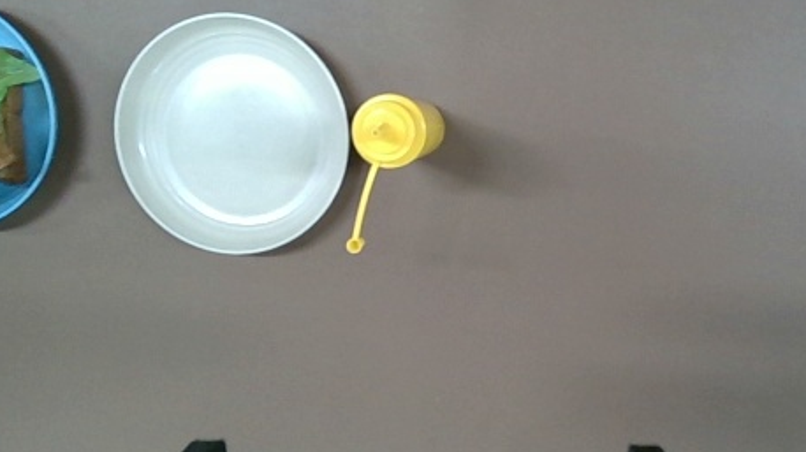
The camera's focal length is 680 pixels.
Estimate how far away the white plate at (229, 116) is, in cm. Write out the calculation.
Physical size ≈ 19.6 cm
Edge pixels: (231, 14), (231, 252)
Apparent size = 252 - 14 = 238 px
Distance = focal length * physical size / apparent size = 680 * 19.6 / 238 = 56.0 cm
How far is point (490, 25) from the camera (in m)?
0.556
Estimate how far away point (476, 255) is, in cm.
58.4
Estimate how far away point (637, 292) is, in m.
0.579
